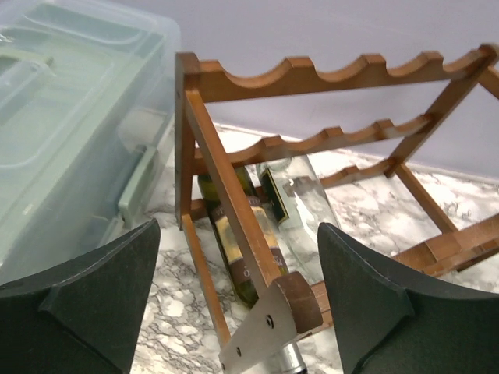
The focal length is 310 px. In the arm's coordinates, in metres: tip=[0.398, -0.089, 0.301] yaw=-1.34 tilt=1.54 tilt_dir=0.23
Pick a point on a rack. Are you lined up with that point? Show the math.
Rack: at (291, 311)
Going straight down, the gripper lands at: (195, 349)
Offset right in the picture ≈ 0.032 m
Offset up in the picture ≈ -0.031 m (measured in the arm's xy plane; from this camera angle, the point appears above the landing spot)
Picture right, in the arm's axes = (cos(yaw), sin(yaw)) = (cos(-1.34), sin(-1.34)) = (0.229, -0.973)
Picture up, in the arm's axes = (-sin(yaw), cos(yaw)) = (0.973, 0.229)
Move = offset right × picture right + offset up × picture up = 0.032 × (0.229, -0.973) + (-0.031) × (0.973, 0.229) = (-0.023, -0.038) m
Goal = tip + move = (0.398, -0.089) + (-0.023, -0.038) = (0.375, -0.127) m
Distance to move = √((-0.023)² + (-0.038)²) = 0.044 m
Lined up (within 0.02 m)? 0.044 ≥ 0.02, so no
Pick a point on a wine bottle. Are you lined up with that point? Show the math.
Wine bottle: at (290, 182)
Going straight down, the gripper lands at: (195, 349)
Offset right in the picture ≈ 0.107 m
Offset up in the picture ≈ 0.209 m
Picture right, in the arm's axes = (cos(yaw), sin(yaw)) = (cos(-1.34), sin(-1.34)) = (0.229, -0.973)
Picture up, in the arm's axes = (-sin(yaw), cos(yaw)) = (0.973, 0.229)
Move = offset right × picture right + offset up × picture up = 0.107 × (0.229, -0.973) + 0.209 × (0.973, 0.229) = (0.228, -0.056) m
Goal = tip + move = (0.398, -0.089) + (0.228, -0.056) = (0.626, -0.145) m
Distance to move = √(0.228² + (-0.056)²) = 0.235 m
Lined up (within 0.02 m)? 0.235 ≥ 0.02, so no
